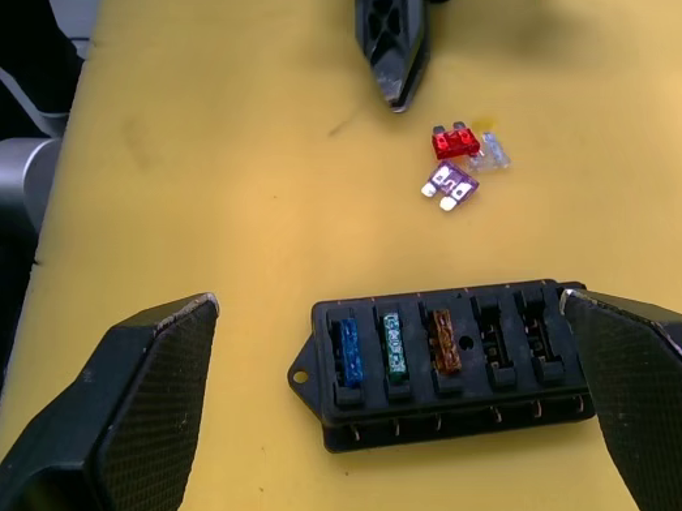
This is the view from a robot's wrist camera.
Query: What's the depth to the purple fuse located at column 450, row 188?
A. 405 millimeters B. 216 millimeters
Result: B
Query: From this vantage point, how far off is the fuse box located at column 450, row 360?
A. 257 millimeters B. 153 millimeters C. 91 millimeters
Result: B
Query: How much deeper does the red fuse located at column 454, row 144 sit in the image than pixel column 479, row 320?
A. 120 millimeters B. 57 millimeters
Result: B
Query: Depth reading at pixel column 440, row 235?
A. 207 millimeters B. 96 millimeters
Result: A
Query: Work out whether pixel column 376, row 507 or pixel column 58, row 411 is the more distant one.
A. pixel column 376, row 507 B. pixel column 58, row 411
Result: A
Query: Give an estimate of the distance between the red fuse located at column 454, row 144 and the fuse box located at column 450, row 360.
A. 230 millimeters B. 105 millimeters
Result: B
